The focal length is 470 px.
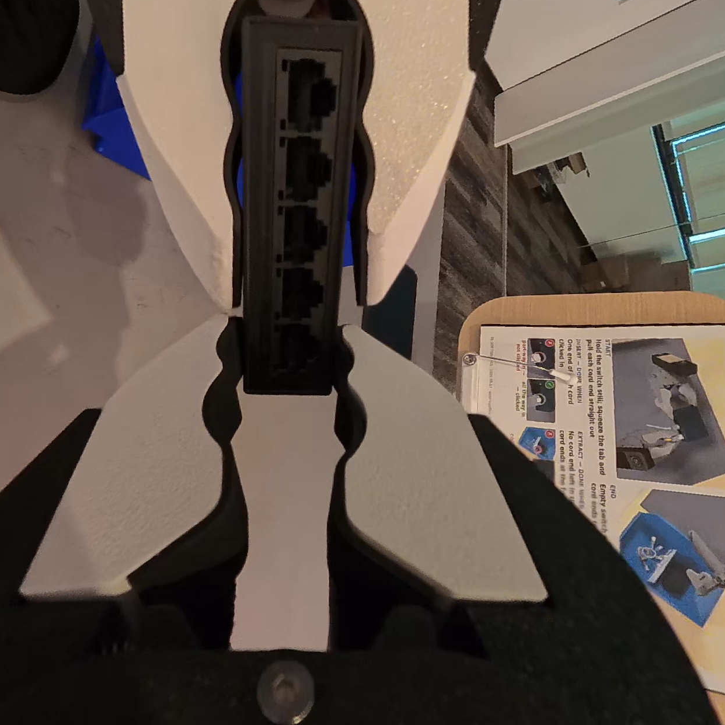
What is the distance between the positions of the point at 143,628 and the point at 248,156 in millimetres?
89

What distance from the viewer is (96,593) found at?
56 mm

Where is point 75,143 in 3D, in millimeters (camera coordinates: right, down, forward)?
(-209, -158, 311)

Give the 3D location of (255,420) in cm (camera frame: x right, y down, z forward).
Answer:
(-10.5, 5.5, 43.0)

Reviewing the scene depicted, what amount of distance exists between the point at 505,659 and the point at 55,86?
40.9 centimetres

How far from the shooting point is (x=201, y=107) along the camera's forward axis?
0.320 feet

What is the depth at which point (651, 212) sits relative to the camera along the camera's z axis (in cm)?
457.0

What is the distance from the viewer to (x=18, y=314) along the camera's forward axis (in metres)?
0.271

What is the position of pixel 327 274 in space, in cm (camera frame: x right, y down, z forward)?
(-1.0, -2.1, 11.4)

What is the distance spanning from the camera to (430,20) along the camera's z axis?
4.07 inches

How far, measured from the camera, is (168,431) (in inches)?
3.22

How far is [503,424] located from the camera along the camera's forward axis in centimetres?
47.1

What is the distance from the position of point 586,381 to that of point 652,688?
44.4 cm

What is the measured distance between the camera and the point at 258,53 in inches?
3.62

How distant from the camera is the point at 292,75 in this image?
0.313ft

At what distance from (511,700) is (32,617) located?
0.056 m
